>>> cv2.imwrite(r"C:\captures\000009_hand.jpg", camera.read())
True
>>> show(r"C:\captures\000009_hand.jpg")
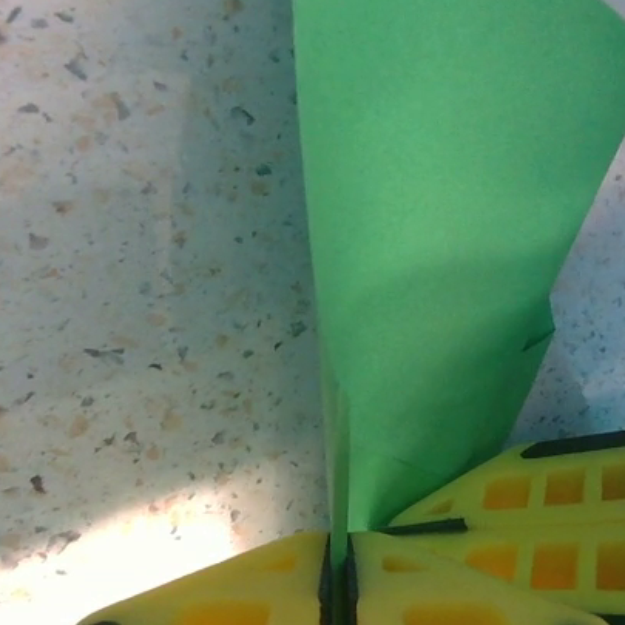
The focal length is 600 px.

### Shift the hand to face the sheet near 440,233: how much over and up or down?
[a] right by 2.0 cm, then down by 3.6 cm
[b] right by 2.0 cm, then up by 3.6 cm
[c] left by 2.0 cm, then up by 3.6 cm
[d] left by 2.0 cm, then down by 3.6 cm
[b] right by 2.0 cm, then up by 3.6 cm

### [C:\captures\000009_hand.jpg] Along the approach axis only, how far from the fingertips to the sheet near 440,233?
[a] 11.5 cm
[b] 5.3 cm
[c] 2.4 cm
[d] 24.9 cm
[b] 5.3 cm

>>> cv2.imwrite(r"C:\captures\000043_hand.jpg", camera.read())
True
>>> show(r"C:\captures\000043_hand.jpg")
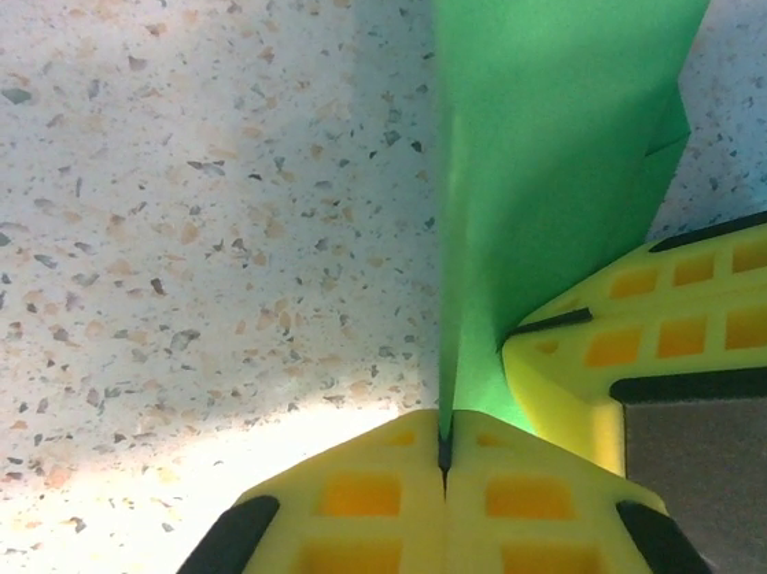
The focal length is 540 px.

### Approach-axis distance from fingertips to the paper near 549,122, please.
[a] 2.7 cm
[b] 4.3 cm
[b] 4.3 cm

